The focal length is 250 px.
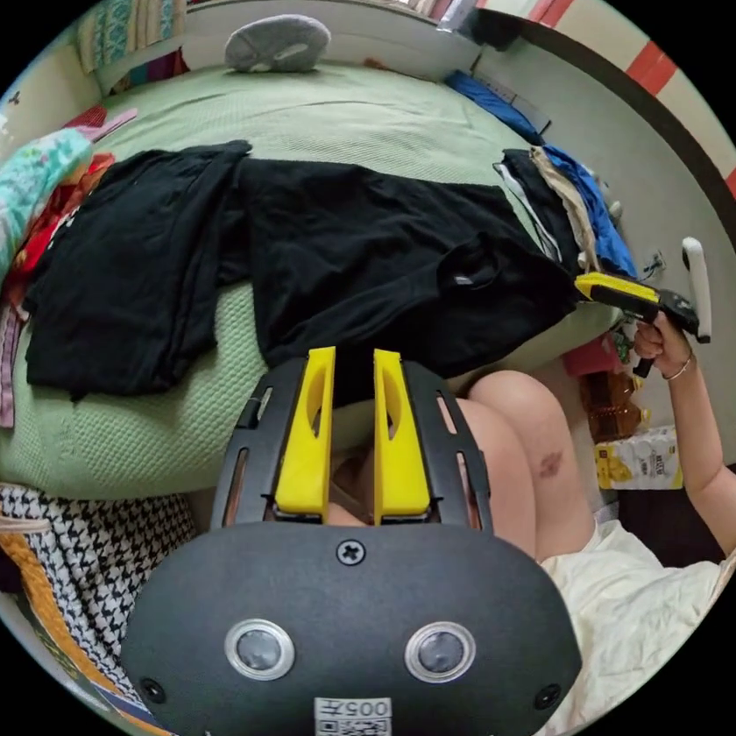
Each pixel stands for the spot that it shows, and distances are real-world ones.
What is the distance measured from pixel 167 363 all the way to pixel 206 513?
2.155 feet

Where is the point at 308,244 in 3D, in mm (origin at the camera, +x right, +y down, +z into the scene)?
(-70, -149, 271)

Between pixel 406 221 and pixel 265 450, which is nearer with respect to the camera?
pixel 265 450

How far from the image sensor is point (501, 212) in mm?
397

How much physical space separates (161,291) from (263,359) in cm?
14.6

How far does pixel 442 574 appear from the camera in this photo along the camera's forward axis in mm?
43

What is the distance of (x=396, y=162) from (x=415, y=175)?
0.164 feet

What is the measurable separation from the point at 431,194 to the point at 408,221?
10.7 centimetres

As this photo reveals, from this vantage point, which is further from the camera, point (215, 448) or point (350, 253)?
point (350, 253)

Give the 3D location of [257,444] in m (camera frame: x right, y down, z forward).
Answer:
(-0.036, 0.025, 0.073)

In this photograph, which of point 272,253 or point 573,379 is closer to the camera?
point 272,253

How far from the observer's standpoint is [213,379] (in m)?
0.232

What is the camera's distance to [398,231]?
0.325 metres

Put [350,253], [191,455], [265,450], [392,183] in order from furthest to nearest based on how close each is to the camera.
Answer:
[392,183], [350,253], [191,455], [265,450]

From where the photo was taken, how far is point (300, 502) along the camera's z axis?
0.202ft

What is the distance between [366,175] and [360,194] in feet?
0.157

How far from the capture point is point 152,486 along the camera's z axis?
21.1 cm

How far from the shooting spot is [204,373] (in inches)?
9.05

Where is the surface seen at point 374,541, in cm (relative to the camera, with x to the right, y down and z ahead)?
(0.2, 4.0, 4.9)

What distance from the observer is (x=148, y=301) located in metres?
0.201

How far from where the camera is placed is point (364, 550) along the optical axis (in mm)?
48

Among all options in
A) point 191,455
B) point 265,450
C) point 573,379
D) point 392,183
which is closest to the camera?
point 265,450

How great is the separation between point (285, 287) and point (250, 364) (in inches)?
3.64
